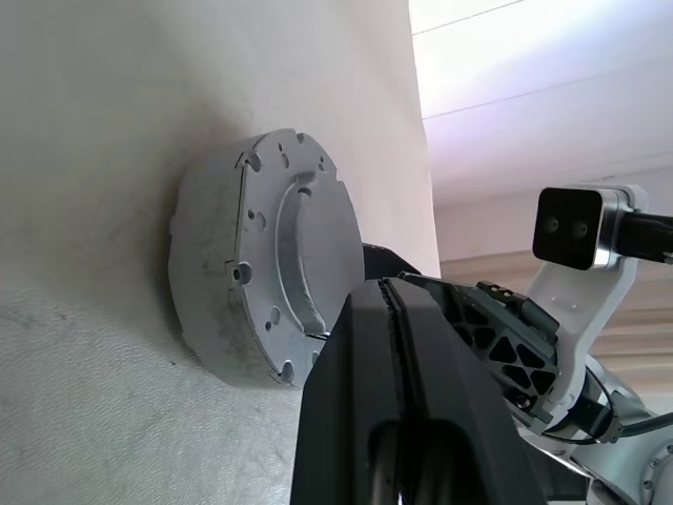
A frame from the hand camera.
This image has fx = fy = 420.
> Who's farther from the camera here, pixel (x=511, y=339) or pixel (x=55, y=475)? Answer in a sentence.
Comparing pixel (x=55, y=475) and pixel (x=511, y=339), the more distant object is pixel (x=511, y=339).
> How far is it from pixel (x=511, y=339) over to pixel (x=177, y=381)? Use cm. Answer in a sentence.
The Euclidean distance from pixel (x=511, y=339) to pixel (x=177, y=381) measures 11.9 centimetres.
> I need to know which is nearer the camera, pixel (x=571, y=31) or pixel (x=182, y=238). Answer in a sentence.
Looking at pixel (x=571, y=31) and pixel (x=182, y=238), the camera sits closer to pixel (x=182, y=238).
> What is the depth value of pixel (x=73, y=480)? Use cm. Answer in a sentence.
Pixel (x=73, y=480) sits 9.5 centimetres from the camera.
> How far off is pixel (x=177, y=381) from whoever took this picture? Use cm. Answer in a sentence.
Looking through the camera, pixel (x=177, y=381) is about 12.8 centimetres away.
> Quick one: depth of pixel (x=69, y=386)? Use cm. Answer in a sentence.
Relative to the camera, pixel (x=69, y=386) sits at a depth of 9.7 centimetres.
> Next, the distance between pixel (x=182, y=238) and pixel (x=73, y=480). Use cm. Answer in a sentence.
Measured in 3D, the distance from pixel (x=182, y=238) to pixel (x=73, y=480) is 6.4 centimetres.
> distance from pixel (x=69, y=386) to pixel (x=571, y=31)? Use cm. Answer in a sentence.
The distance from pixel (x=69, y=386) to pixel (x=571, y=31) is 107.0 centimetres.
